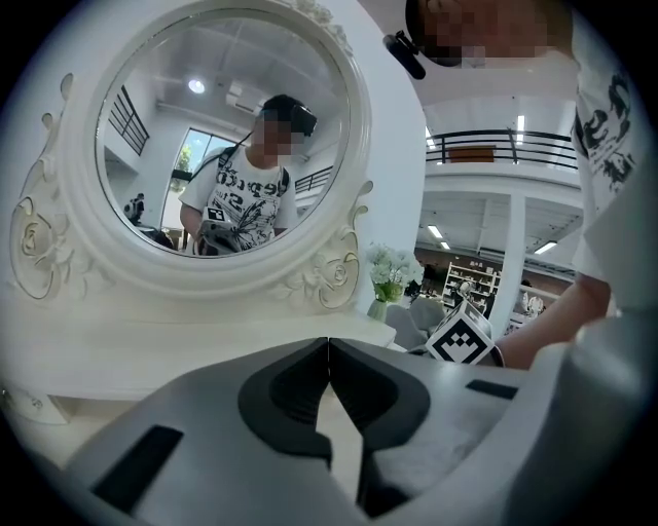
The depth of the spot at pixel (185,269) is 0.15 meters.
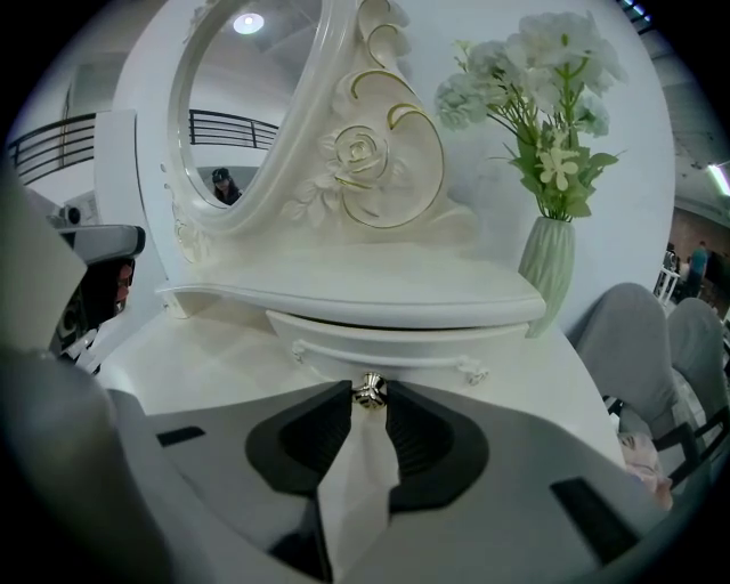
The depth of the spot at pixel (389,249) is 0.17 meters.
